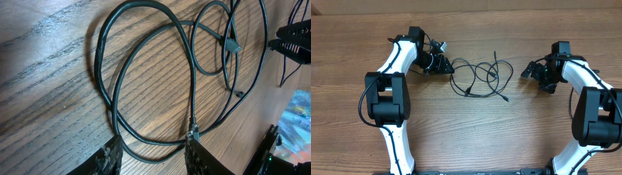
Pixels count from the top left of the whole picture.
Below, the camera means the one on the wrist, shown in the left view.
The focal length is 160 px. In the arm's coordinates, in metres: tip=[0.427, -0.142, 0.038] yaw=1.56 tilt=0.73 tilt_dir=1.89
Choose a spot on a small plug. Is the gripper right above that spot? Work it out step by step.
Small plug: at (233, 46)
Spot straight below the gripper: (118, 118)
Offset right in the image ≈ 0.172 m
Offset up in the image ≈ 0.060 m
Image right, in the arm's axes = (cos(yaw), sin(yaw)) = (cos(1.56), sin(1.56)) = (0.011, 1.000)
Image up, in the arm's axes = (-sin(yaw), cos(yaw)) = (-1.000, 0.011)
Move = offset right · image right + offset up · image up = 0.172 · (0.011, 1.000) + 0.060 · (-1.000, 0.011) = (-0.058, 0.173) m
Target = tip + move = (0.427, -0.142) + (-0.058, 0.173) = (0.369, 0.031) m
Length of the move = √((-0.058)² + 0.173²) = 0.182 m
Lined up (within 0.02 m)? 0.182 ≥ 0.02, so no
